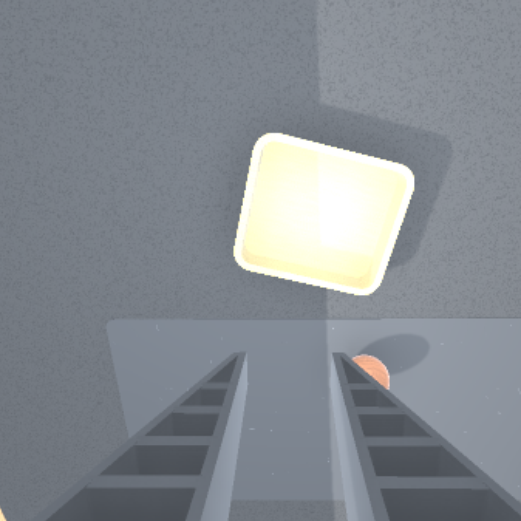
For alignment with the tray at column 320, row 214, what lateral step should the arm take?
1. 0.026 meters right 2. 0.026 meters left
1. 0.026 meters right
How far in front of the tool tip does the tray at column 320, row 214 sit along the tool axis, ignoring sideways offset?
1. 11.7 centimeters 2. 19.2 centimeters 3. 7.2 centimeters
2. 19.2 centimeters
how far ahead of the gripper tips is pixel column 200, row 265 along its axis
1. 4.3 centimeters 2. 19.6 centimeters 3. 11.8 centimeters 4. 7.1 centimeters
2. 19.6 centimeters
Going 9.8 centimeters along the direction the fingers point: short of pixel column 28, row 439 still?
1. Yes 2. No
1. Yes
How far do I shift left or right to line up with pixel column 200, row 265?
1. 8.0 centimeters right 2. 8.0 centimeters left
2. 8.0 centimeters left
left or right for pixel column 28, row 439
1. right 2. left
2. left
